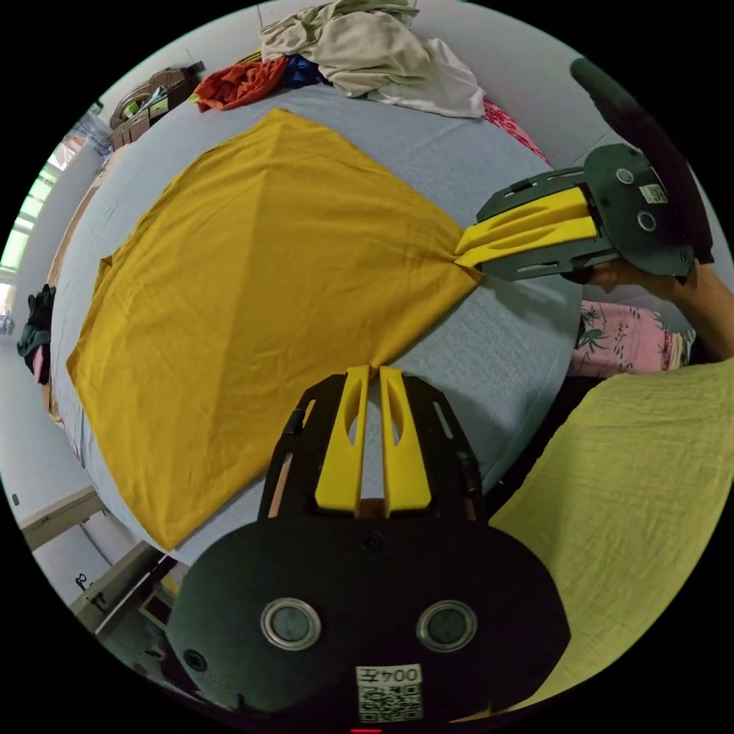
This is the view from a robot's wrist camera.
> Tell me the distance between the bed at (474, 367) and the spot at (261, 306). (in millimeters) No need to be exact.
227 millimeters
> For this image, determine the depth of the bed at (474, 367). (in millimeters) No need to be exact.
213 millimeters
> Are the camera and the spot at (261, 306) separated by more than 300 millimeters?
no
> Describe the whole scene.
A mustard-yellow cloth is spread over a bed with a light blue-grey sheet, and two black grippers with yellow fingers are at its edge. A pile of beige, white, orange and dark blue fabric lies at the far side of the bed. A person's arm and some yellow-green fabric are visible on the right.
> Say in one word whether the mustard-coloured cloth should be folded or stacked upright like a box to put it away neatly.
Folded
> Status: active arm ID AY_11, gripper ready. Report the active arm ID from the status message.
AY_11
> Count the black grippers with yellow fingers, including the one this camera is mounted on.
There are two black grippers with yellow fingers.
